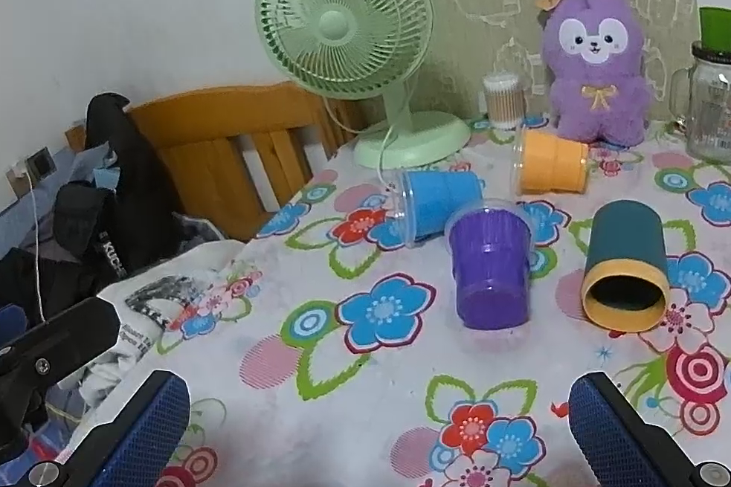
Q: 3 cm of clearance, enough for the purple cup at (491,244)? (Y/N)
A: N
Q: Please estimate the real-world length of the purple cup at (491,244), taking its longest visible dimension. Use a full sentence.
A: The longest side of the purple cup at (491,244) is approximately 10.1 cm.
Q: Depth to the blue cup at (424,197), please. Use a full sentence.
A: The blue cup at (424,197) is at a depth of 42.9 cm.
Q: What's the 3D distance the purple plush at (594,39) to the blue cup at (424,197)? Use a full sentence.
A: As the crow flies, the purple plush at (594,39) to the blue cup at (424,197) is 32.1 cm.
